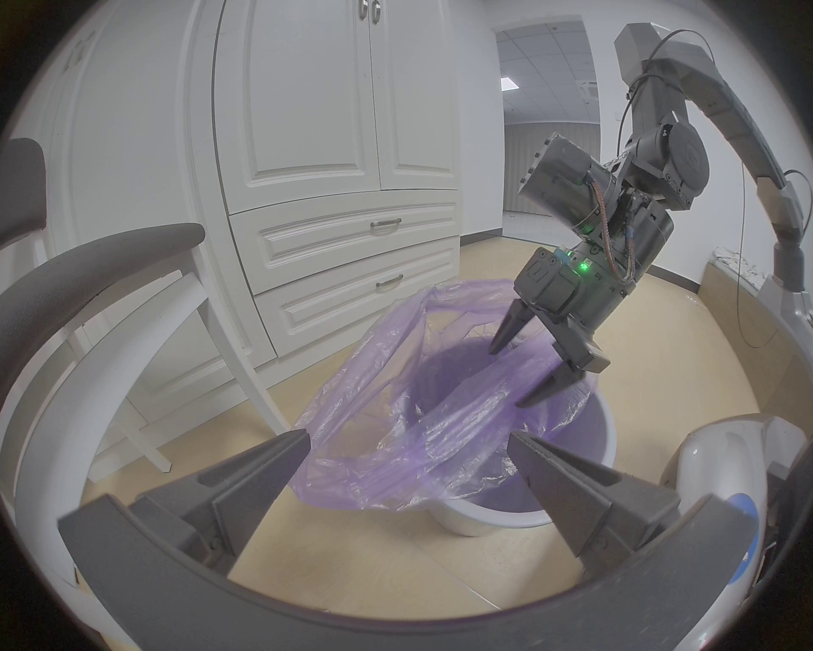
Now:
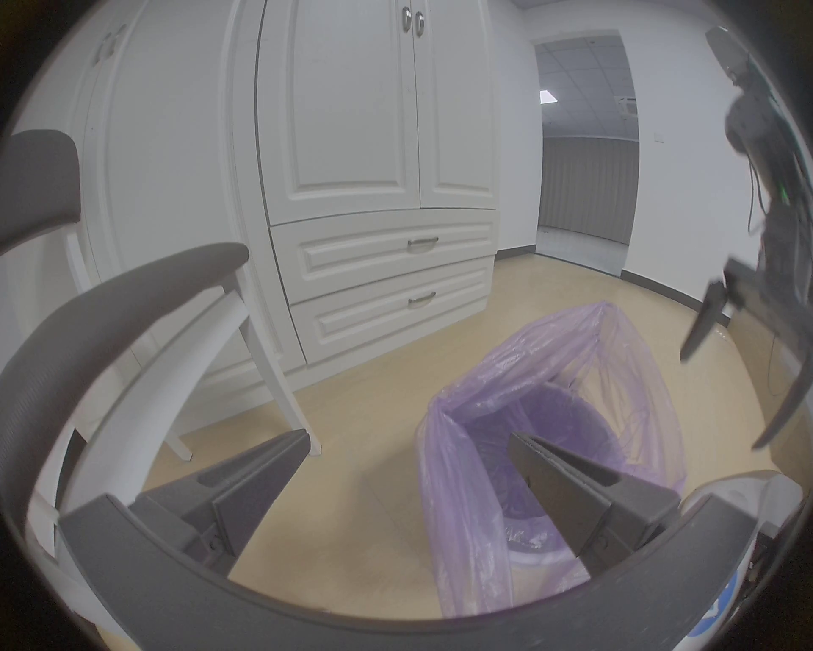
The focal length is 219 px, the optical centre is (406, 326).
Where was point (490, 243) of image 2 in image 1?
[455, 223]
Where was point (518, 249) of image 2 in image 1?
[485, 233]
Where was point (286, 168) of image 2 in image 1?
[243, 156]
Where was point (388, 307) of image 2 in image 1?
[355, 292]
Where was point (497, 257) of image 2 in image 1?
[463, 240]
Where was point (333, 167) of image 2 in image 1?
[290, 152]
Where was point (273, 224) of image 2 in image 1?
[232, 213]
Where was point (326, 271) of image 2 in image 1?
[289, 258]
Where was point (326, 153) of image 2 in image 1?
[283, 139]
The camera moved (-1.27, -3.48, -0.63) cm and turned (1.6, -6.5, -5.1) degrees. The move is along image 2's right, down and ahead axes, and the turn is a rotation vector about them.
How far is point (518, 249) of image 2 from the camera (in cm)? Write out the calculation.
Match in image 1: (485, 233)
Lens distortion: too large to triangulate
Depth by eye ≈ 195.2 cm
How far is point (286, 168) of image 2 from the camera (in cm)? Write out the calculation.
Match in image 1: (243, 156)
Lens distortion: too large to triangulate
Depth by eye ≈ 35.4 cm
